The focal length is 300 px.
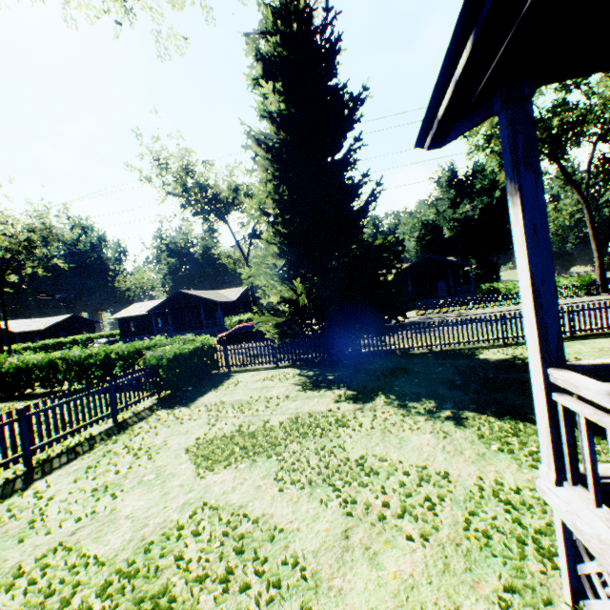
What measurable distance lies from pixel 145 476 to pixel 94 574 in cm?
229

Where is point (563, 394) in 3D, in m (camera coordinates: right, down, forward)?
(2.13, 0.73, 2.51)

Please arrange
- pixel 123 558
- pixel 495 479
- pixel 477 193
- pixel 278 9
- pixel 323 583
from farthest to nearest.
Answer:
pixel 477 193 > pixel 278 9 > pixel 495 479 > pixel 123 558 > pixel 323 583

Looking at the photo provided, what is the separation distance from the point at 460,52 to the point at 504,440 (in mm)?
5706

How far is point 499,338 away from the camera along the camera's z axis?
1295 cm

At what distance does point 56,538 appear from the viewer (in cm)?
442

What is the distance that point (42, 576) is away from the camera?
371 cm

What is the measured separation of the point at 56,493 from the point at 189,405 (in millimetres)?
4562

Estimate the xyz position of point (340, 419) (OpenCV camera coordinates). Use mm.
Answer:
(833, 2676, 7105)

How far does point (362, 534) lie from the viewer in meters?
3.72

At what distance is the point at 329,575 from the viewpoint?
3230 millimetres

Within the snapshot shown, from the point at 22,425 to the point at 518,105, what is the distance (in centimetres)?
1030

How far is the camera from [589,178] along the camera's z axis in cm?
2800

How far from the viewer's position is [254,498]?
15.4 feet

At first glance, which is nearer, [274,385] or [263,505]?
[263,505]

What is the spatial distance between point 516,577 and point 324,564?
1.88 metres

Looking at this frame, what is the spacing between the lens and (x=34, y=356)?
1653 centimetres

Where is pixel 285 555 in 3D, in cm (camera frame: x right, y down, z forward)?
(-22, 288, 351)

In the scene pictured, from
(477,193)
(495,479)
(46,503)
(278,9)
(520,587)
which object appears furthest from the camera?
(477,193)

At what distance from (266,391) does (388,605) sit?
8.08 metres

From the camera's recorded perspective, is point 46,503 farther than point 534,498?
Yes

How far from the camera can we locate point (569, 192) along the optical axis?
249 ft

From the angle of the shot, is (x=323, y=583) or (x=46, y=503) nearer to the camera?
(x=323, y=583)
